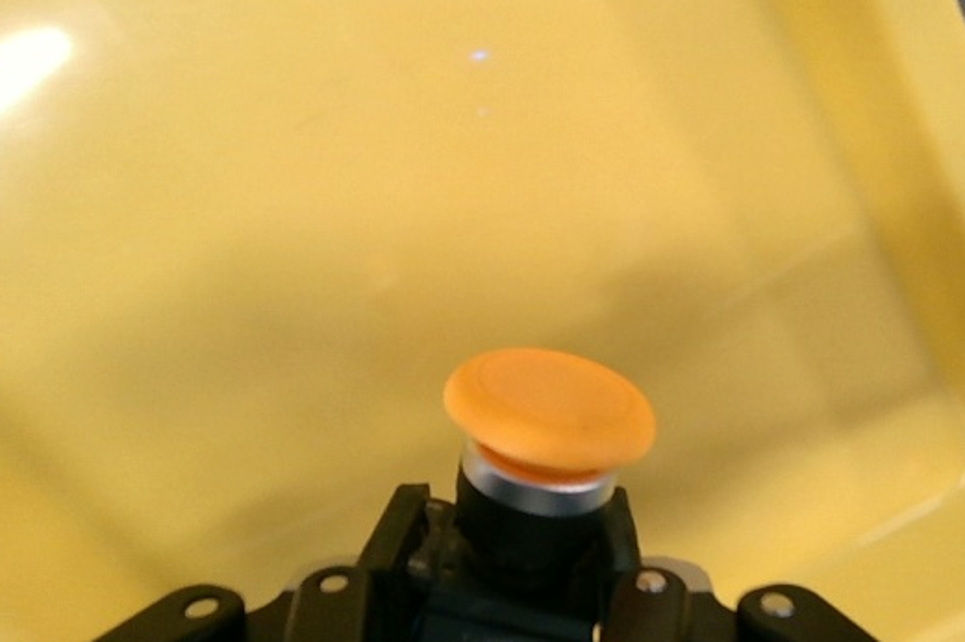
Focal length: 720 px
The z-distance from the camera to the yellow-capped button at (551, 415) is 12.2 cm.
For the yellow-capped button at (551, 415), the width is 3.6 cm.
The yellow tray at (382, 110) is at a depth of 16.1 cm.
